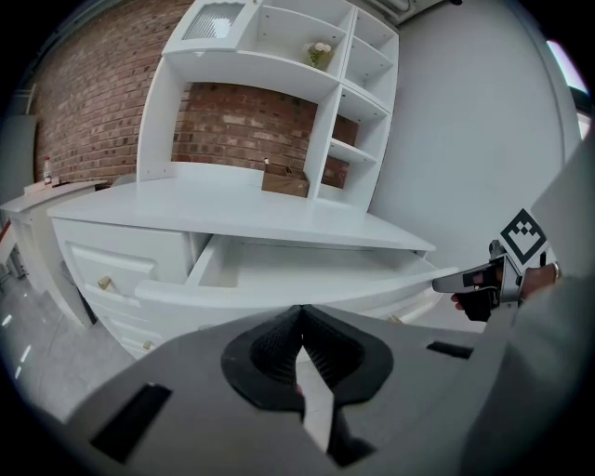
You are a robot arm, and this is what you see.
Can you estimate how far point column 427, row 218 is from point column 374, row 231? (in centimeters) About 59.7 centimeters.
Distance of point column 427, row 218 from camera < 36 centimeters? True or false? false
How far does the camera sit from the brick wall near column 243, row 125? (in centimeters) Around 59.4 centimeters.
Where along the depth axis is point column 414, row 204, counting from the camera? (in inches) 26.5 inches or so.
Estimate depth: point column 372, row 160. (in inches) Point column 372, row 160 sits about 21.7 inches away.
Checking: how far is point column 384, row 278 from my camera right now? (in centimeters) Close to 34.9 centimeters.
